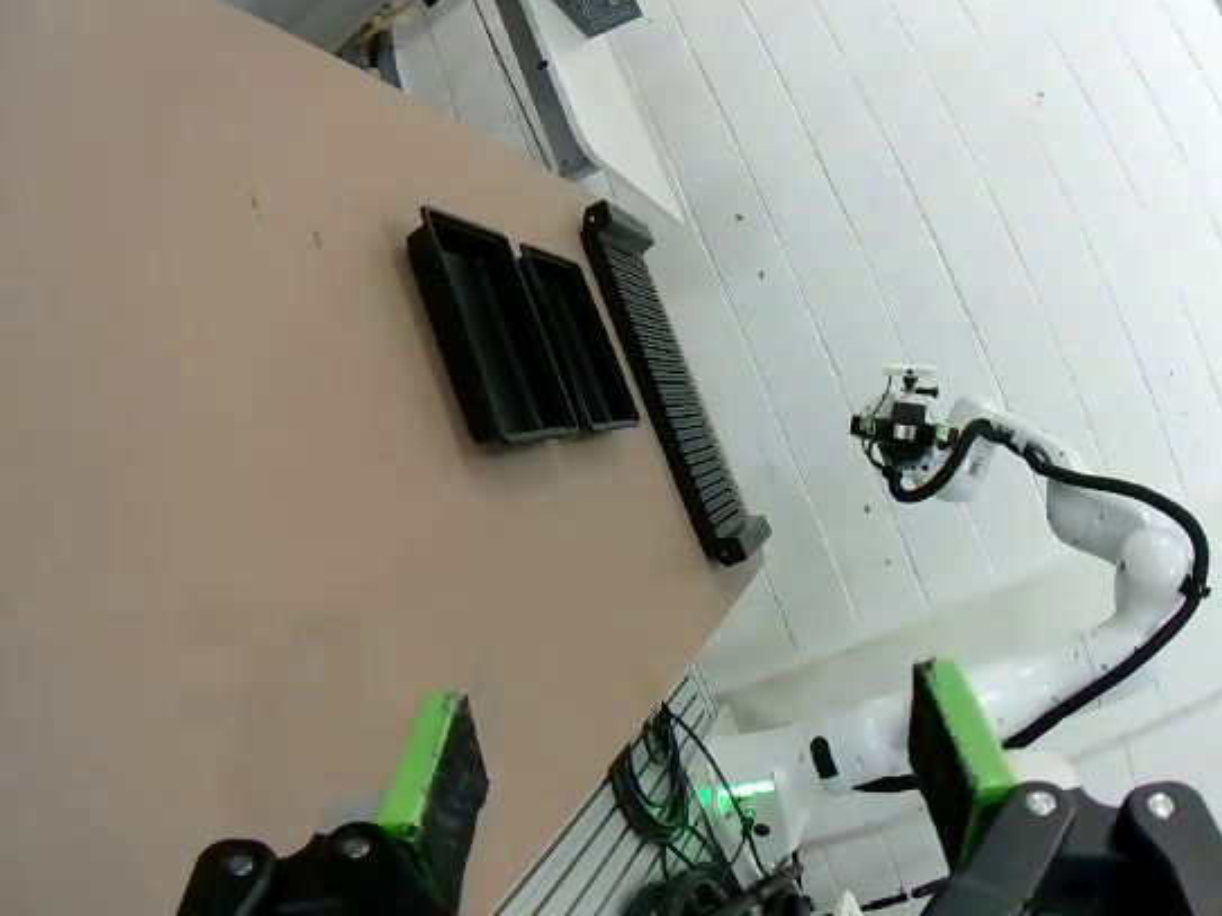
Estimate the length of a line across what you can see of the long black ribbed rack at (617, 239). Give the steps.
True size ≈ 47.7 cm
Edges: (599, 202), (744, 559)
Size in the image = √((744 - 599)² + (559 - 202)²) = 385 px
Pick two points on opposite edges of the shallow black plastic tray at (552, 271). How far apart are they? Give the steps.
True size ≈ 19.0 cm
Edges: (544, 250), (613, 428)
Size in the image = √((613 - 544)² + (428 - 250)²) = 191 px
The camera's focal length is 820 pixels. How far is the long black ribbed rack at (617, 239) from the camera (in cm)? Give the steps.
Distance from the camera = focal length · true size / size in the image = 820 · 47.7 / 385 = 101.6 cm
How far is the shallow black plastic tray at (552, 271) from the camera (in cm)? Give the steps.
Distance from the camera = focal length · true size / size in the image = 820 · 19.0 / 191 = 81.6 cm
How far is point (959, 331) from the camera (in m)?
2.060
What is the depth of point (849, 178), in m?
2.107
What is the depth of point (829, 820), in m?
2.125
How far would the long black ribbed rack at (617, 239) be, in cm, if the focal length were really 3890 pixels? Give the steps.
Distance from the camera = focal length · true size / size in the image = 3890 · 47.7 / 385 = 482.0 cm
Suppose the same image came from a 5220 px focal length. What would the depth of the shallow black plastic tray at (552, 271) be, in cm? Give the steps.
Distance from the camera = focal length · true size / size in the image = 5220 · 19.0 / 191 = 519.3 cm
